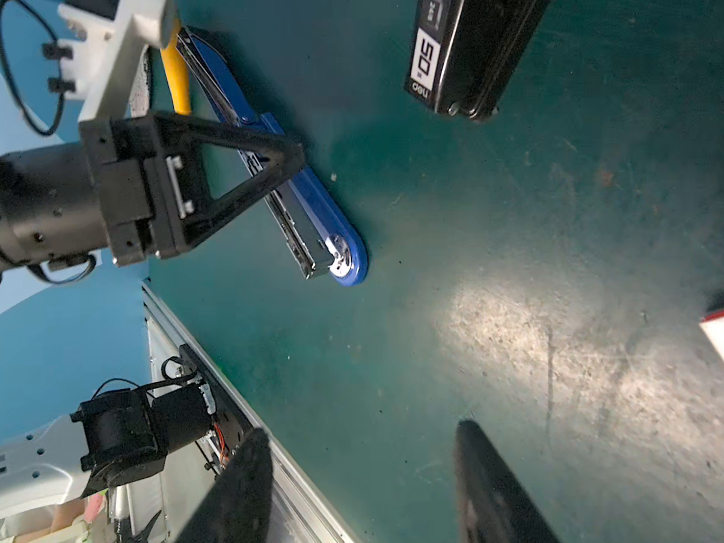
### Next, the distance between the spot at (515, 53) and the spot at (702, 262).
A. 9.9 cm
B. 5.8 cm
A. 9.9 cm

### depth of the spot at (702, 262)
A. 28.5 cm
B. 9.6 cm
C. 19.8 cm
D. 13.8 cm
D. 13.8 cm

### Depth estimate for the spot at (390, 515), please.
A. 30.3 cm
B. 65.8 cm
A. 30.3 cm

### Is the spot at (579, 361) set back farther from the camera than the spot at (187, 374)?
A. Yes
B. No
B. No

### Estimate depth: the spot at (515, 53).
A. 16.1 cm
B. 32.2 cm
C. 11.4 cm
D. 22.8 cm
A. 16.1 cm

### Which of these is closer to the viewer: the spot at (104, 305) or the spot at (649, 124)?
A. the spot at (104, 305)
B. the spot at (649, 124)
B. the spot at (649, 124)

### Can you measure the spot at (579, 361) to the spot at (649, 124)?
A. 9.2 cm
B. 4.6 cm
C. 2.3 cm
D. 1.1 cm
A. 9.2 cm

